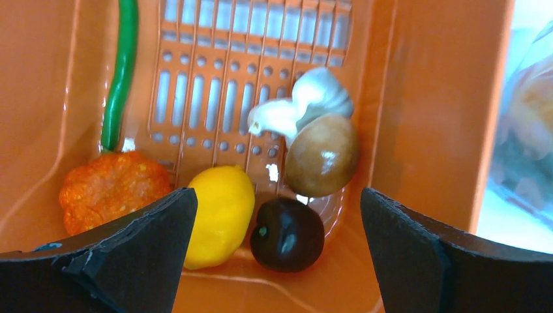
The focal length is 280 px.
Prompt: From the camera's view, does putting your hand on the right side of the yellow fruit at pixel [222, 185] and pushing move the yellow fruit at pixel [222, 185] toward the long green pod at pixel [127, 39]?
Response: yes

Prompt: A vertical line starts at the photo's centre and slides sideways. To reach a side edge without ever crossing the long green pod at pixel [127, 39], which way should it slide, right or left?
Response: right

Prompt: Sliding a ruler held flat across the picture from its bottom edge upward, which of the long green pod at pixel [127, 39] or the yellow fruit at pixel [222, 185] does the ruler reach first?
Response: the yellow fruit

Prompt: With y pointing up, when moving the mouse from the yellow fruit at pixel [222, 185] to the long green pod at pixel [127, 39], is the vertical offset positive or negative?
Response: positive

